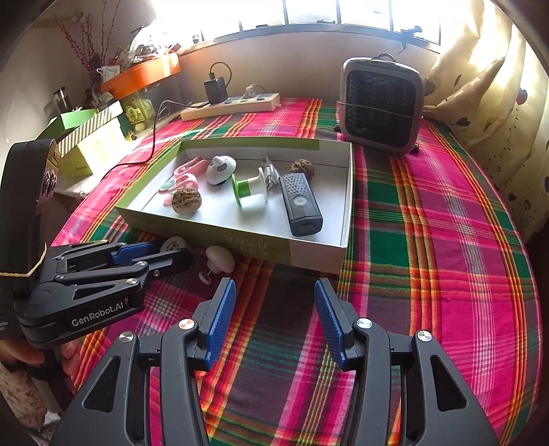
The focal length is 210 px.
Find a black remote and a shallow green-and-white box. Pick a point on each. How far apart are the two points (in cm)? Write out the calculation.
Black remote: at (302, 208), depth ≈ 16.9 cm
Shallow green-and-white box: at (243, 237), depth ≈ 15.0 cm
Gap in the image plane ≈ 5.0 cm
Depth gap = 16.9 - 15.0 = 1.9 cm
Distance = √(gap in the image plane² + depth gap²) = √(5.0² + 1.9²) = 5.3 cm
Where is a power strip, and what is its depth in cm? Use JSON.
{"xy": [261, 103], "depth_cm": 39.9}
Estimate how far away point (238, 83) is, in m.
0.520
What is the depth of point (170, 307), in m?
0.150
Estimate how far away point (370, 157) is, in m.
0.252
